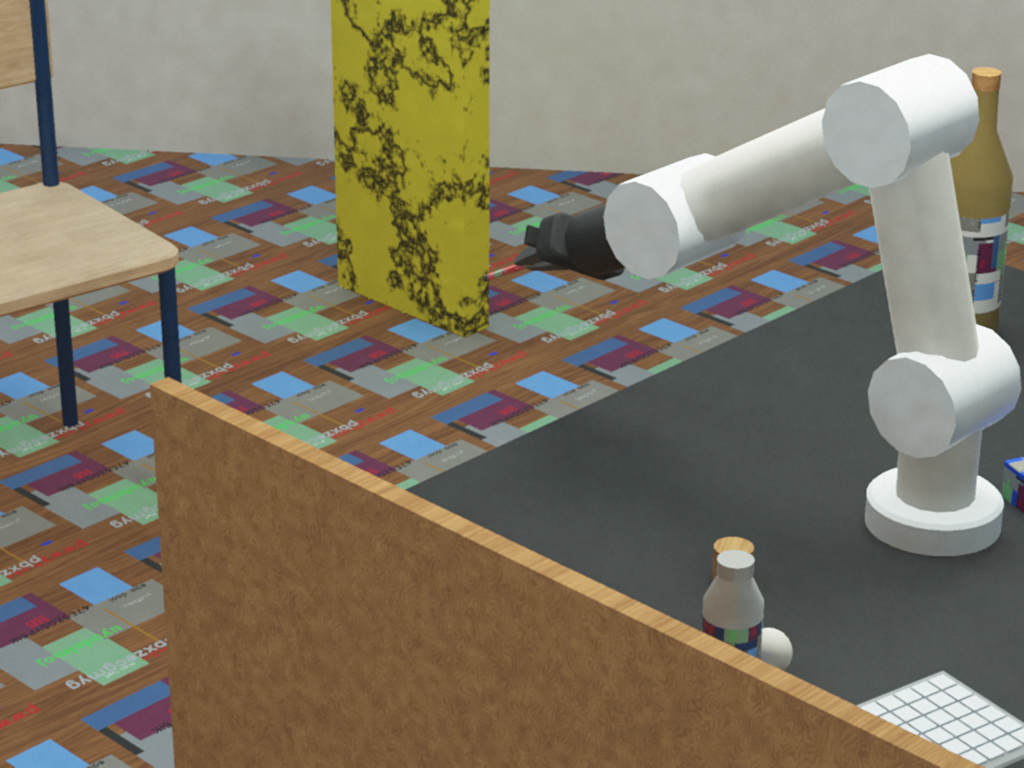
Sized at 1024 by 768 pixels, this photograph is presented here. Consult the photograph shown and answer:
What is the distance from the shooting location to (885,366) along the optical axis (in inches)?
86.11

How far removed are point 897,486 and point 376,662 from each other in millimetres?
565

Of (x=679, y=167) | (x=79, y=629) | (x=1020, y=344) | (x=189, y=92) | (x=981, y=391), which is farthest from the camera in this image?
(x=189, y=92)

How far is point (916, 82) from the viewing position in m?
2.12

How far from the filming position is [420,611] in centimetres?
190.0

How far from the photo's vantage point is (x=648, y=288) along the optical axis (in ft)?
16.22

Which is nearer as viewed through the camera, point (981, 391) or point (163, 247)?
point (981, 391)

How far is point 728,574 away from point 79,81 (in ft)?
12.91

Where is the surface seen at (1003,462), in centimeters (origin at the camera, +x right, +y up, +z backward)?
(48.6, -7.8, -239.6)

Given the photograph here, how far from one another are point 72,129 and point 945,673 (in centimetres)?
398.9

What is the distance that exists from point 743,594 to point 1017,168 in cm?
365.9

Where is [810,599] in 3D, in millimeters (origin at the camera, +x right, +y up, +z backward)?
(265, -191, -2154)

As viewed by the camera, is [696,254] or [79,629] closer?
[696,254]

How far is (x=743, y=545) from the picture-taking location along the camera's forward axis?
217.7 cm

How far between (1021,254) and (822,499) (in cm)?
292.8

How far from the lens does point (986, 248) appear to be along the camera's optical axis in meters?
2.59

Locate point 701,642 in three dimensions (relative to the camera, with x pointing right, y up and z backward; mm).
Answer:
(133, -181, -1697)

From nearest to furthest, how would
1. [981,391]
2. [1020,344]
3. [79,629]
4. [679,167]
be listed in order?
[981,391]
[679,167]
[1020,344]
[79,629]

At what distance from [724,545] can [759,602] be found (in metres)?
0.21

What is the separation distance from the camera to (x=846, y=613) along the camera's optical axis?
2132 mm

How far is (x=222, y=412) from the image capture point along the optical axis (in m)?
2.02

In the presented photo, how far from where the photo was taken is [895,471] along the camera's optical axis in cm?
230.1
